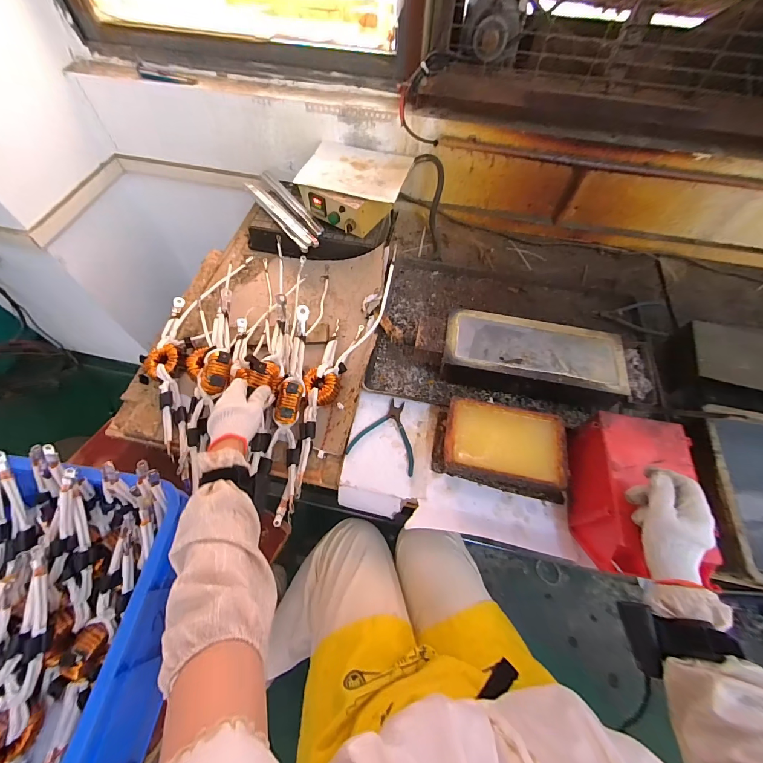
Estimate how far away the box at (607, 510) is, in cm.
53.4
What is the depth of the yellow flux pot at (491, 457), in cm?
60.6
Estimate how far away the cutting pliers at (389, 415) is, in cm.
65.1
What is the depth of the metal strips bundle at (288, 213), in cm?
90.0
